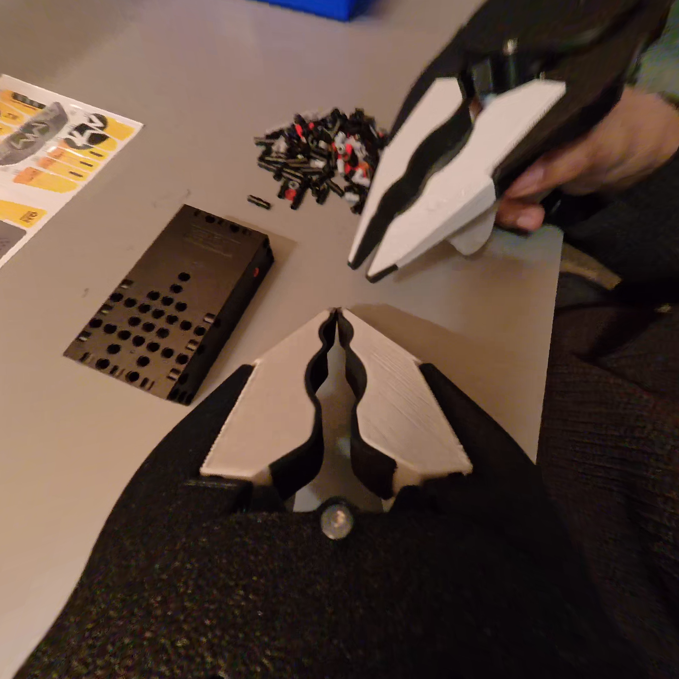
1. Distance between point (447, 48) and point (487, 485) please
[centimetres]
20.4 centimetres
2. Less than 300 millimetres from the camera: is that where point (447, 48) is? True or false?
true
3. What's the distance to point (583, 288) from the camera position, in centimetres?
29.1 centimetres
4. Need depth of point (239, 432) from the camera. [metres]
0.073 metres
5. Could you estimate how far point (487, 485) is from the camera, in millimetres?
62 millimetres
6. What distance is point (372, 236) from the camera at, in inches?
5.9 inches
